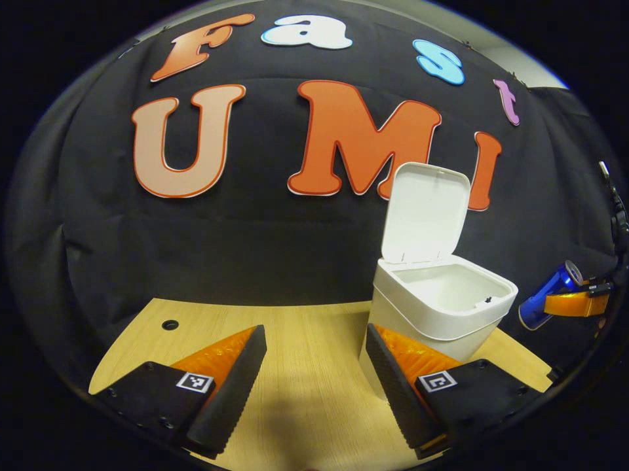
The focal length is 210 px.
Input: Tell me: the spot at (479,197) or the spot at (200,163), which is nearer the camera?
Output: In the comparison between the spot at (479,197) and the spot at (200,163), the closer to the camera is the spot at (200,163).
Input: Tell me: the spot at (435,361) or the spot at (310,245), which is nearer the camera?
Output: In the comparison between the spot at (435,361) and the spot at (310,245), the closer to the camera is the spot at (435,361).
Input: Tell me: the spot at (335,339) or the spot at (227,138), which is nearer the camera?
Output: In the comparison between the spot at (335,339) and the spot at (227,138), the closer to the camera is the spot at (227,138).
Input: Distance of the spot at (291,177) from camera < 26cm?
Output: No.
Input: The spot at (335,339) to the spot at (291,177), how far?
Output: The vector from the spot at (335,339) to the spot at (291,177) has a length of 49.9cm.
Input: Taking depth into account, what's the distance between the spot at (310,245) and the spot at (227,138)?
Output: The spot at (310,245) and the spot at (227,138) sit about 37.1cm from each other.
